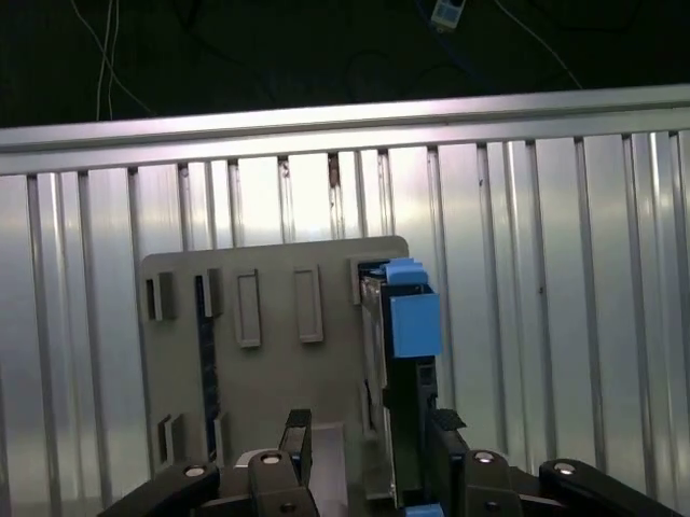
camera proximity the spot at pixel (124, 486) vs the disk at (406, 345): The disk at (406, 345)
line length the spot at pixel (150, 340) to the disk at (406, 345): 23 cm
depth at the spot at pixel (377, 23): 117 cm
